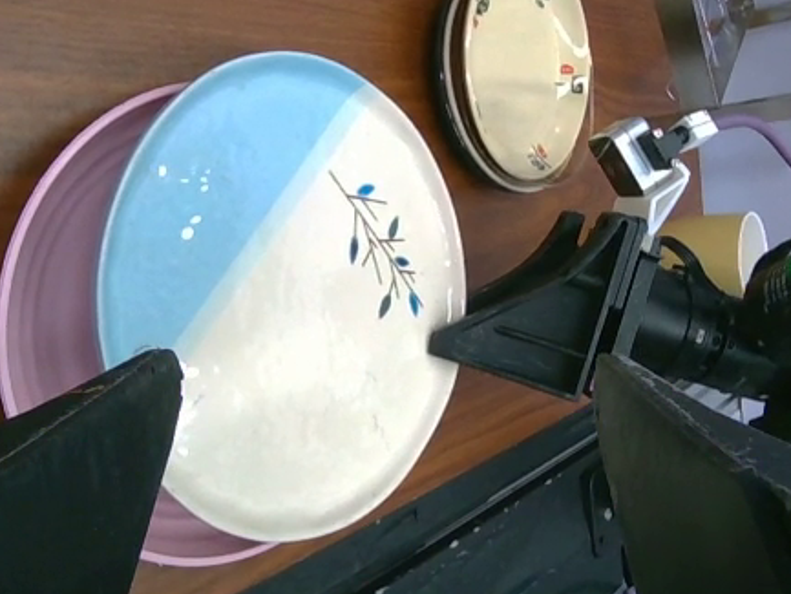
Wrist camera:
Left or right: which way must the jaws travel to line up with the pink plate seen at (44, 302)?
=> left
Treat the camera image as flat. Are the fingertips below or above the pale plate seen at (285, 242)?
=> below
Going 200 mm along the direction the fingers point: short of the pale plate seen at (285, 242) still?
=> nope
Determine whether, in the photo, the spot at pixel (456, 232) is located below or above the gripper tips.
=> above
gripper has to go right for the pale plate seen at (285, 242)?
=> nope
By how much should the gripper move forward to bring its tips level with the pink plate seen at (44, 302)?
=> 0.070 m
